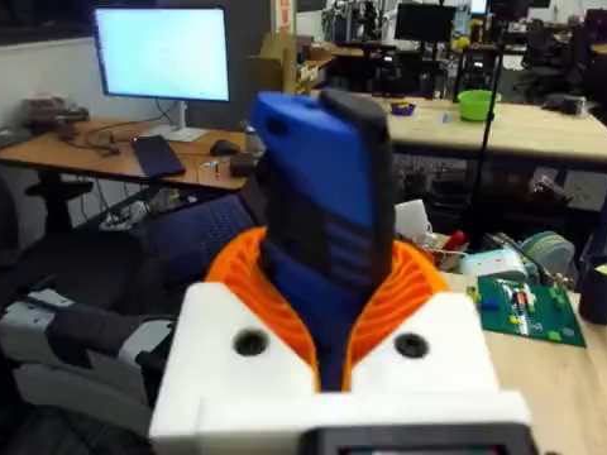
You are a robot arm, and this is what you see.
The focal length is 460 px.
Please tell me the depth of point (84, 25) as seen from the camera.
Approximately 271.4 centimeters.
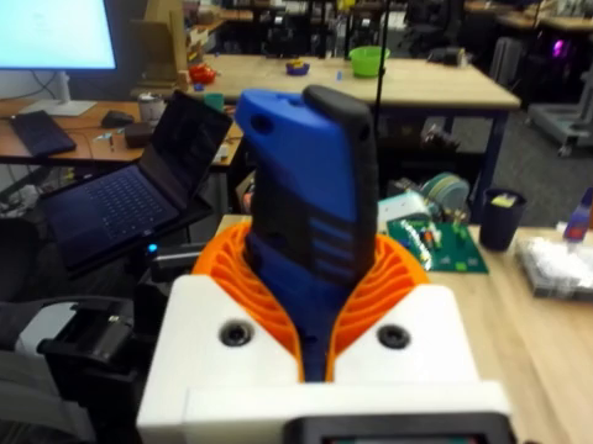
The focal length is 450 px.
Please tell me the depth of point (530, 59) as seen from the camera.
Approximately 410.8 centimeters.
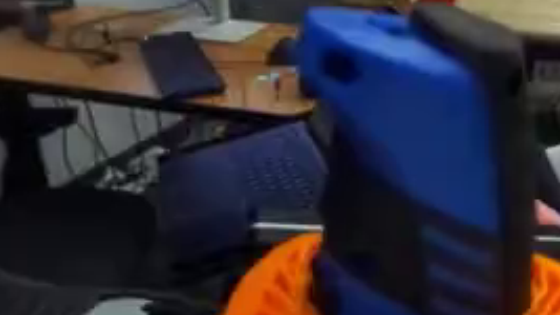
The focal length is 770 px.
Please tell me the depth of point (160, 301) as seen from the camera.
Approximately 44.5 centimeters.
